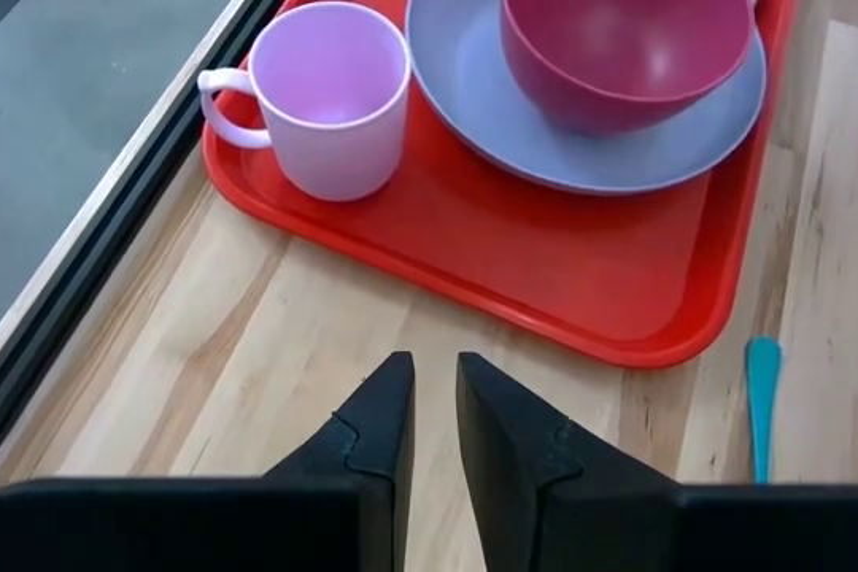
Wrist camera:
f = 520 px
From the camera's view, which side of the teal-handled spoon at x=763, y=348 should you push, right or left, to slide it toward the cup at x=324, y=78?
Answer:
right
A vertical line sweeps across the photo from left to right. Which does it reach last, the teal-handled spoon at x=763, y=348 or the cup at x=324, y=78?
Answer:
the teal-handled spoon
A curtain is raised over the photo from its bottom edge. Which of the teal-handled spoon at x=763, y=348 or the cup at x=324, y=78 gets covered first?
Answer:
the teal-handled spoon
